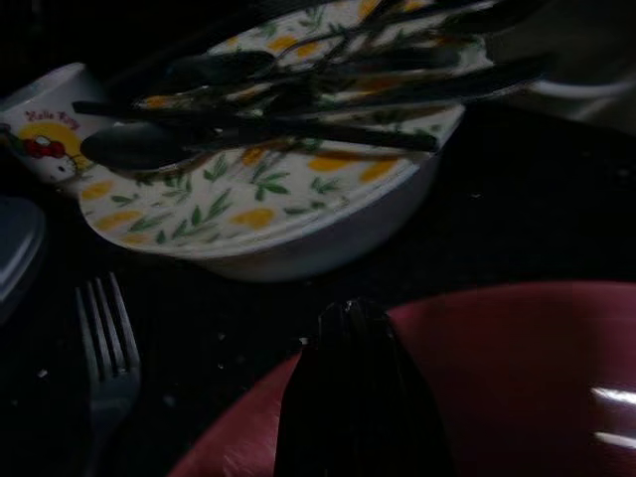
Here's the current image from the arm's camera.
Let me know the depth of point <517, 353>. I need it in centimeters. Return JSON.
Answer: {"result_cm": 9.4}
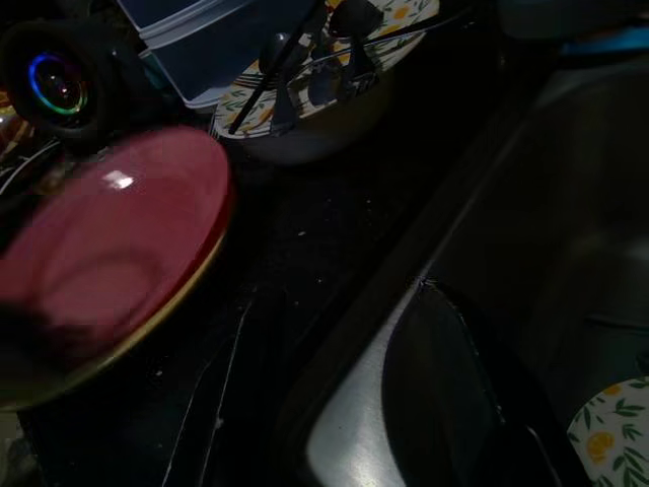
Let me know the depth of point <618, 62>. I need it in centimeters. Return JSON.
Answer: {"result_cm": 30.0}
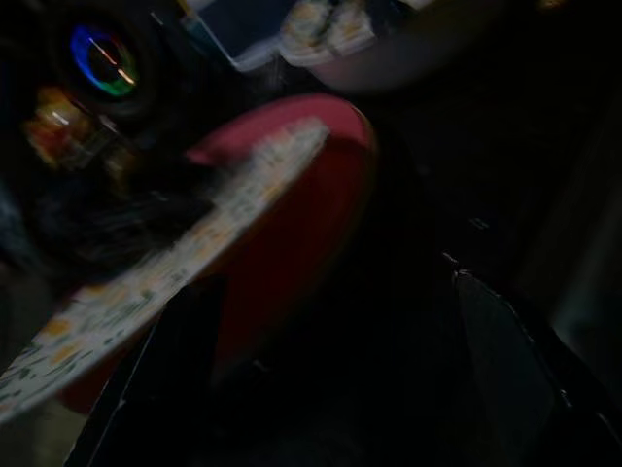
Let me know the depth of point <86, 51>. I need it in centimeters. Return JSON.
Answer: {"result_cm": 43.7}
